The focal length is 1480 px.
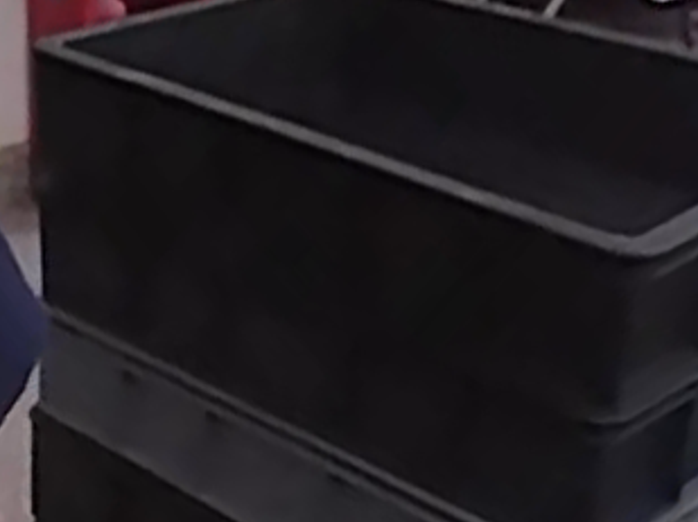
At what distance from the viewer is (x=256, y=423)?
1230 millimetres

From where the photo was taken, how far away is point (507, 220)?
1.041 m

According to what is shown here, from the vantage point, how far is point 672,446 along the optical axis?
1.108 meters

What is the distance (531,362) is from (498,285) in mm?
59

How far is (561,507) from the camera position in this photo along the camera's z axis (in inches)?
42.45

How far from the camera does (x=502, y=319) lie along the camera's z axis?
1079 millimetres

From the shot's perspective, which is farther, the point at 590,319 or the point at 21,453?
the point at 21,453

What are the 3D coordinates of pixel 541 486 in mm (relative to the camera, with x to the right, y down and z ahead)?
(139, 165, 1102)

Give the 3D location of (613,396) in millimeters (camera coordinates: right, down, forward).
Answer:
(174, 91, 1011)

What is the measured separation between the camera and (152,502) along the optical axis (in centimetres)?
135.9

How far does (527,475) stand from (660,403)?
0.127m

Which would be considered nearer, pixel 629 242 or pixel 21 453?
pixel 629 242

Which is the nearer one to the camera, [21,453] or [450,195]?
[450,195]

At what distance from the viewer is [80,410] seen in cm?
138.7

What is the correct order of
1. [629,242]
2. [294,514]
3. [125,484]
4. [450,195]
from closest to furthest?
[629,242], [450,195], [294,514], [125,484]

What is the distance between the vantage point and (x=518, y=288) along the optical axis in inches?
41.47

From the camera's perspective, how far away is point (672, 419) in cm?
107.6

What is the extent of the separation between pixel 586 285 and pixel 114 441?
0.551 m

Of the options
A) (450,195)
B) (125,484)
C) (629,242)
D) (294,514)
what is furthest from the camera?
(125,484)

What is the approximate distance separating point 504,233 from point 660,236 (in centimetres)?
11.9

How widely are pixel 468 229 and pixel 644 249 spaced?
0.151 m

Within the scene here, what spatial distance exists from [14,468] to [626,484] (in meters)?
0.683

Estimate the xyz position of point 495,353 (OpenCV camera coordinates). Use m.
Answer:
(0.106, 0.068, 1.103)
